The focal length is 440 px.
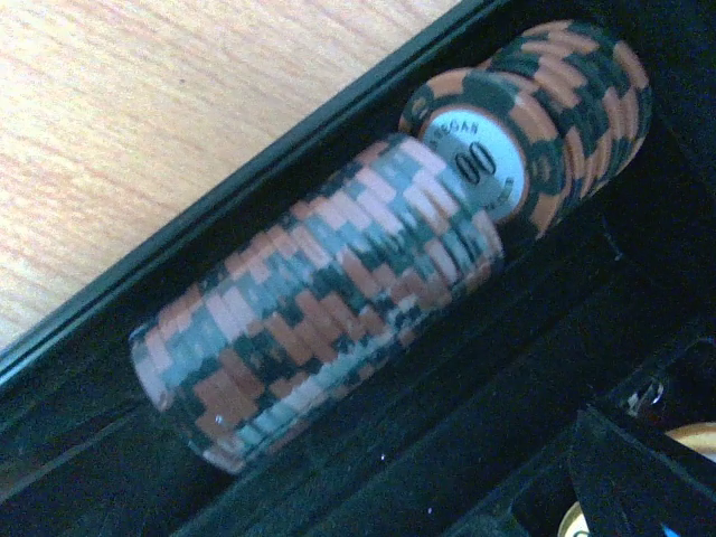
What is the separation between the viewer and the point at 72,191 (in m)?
0.115

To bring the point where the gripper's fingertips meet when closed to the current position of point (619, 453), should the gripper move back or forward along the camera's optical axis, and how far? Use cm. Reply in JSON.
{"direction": "back", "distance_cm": 2.0}

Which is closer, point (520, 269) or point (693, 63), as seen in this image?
point (693, 63)

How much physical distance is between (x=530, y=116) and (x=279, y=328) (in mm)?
60

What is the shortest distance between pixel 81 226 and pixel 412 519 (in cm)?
12.0

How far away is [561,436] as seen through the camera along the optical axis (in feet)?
0.361

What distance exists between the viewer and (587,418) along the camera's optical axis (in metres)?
0.086

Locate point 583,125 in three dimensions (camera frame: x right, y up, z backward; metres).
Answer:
(0.044, 0.028, -0.085)

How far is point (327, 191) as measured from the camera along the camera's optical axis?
86mm

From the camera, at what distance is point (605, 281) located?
12.8cm

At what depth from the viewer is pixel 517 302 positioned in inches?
4.93

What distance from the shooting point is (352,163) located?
0.089m

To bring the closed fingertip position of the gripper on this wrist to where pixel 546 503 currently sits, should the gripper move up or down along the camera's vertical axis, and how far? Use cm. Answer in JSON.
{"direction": "down", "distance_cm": 3.4}

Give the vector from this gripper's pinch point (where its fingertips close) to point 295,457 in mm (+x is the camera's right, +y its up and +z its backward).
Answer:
(-18, -17, -23)

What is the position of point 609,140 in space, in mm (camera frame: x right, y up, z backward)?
(51, 26, -89)

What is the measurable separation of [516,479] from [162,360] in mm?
89

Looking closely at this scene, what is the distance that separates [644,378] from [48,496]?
127mm

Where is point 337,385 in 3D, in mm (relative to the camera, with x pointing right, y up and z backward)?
(-4, -23, -84)

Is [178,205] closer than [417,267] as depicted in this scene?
No

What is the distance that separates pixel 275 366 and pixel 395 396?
5.3cm

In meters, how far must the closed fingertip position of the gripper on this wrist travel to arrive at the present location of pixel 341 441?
0.028

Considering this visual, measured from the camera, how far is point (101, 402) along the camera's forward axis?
10.7 cm

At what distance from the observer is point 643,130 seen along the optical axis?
93 mm

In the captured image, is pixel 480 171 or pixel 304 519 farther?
pixel 304 519

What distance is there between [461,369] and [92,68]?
128mm
